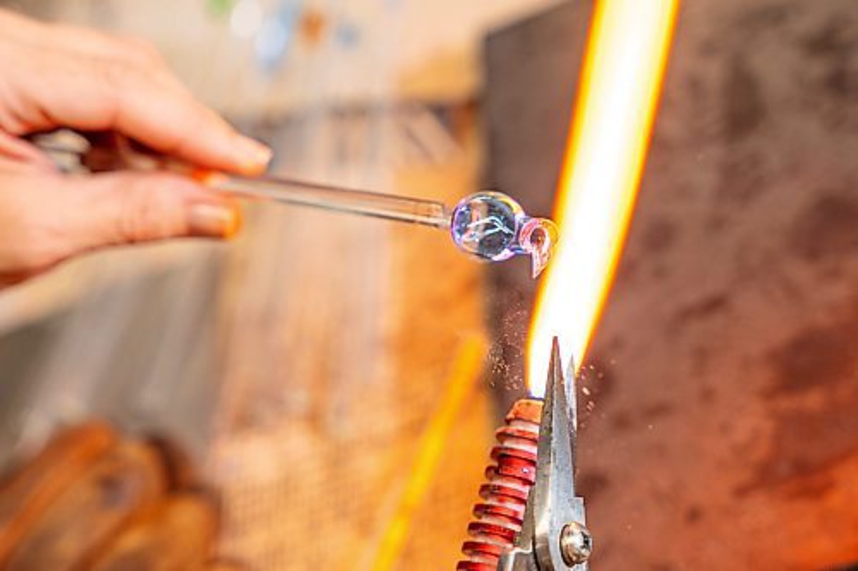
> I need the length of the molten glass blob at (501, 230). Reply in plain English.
It's about 31 mm long.
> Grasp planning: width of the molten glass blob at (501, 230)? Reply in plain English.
19 mm
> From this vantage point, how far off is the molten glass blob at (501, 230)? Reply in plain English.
The depth is 474 mm.
